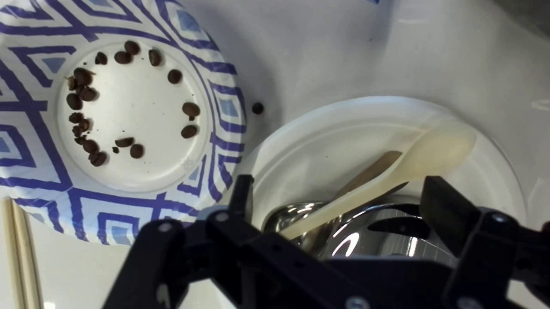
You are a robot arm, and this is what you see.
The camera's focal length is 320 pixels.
**Give me the direct distance from pixel x=316, y=13 to the white plate at x=301, y=161. Give it in m. Number only.**
0.093

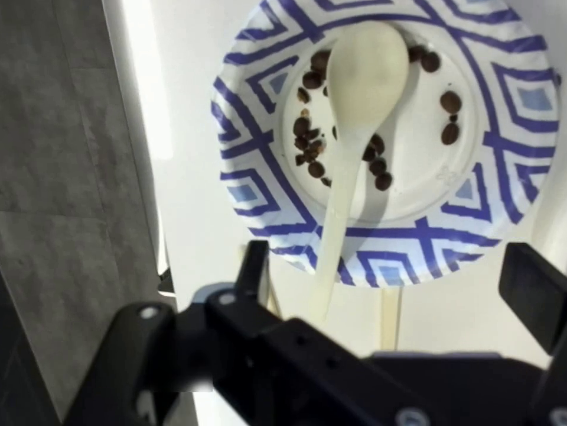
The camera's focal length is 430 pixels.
**Give me the direct distance from pixel x=96, y=404 to the thin wooden stick at x=390, y=316. Give it in m. Number only.**
0.215

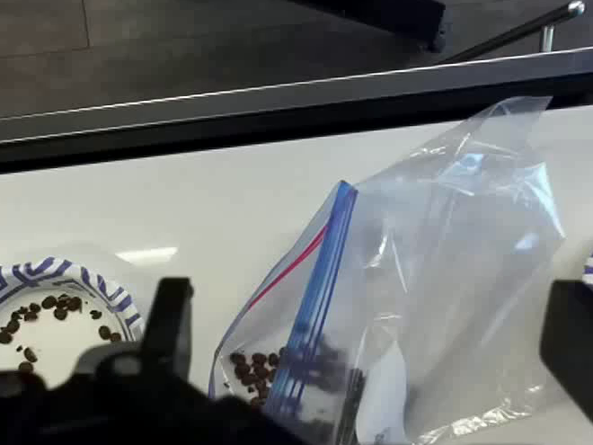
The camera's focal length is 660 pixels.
**Give me the direct distance from the zip bag at x=453, y=279 to pixel x=382, y=20. Give it in m. Number only.**
0.905

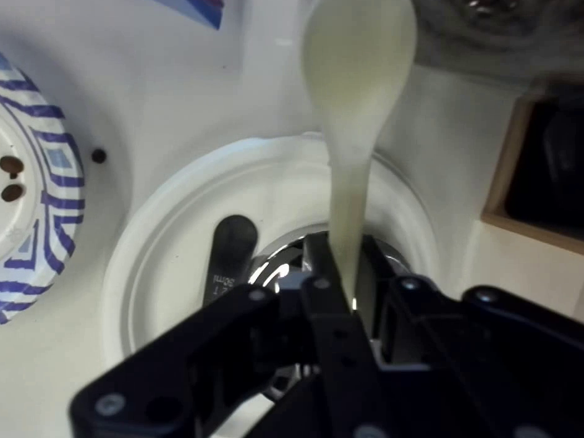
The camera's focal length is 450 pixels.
**Give me the direct distance from pixel x=50, y=197 to the pale plastic spoon at x=358, y=54. Give it in m. Number only.**
0.158

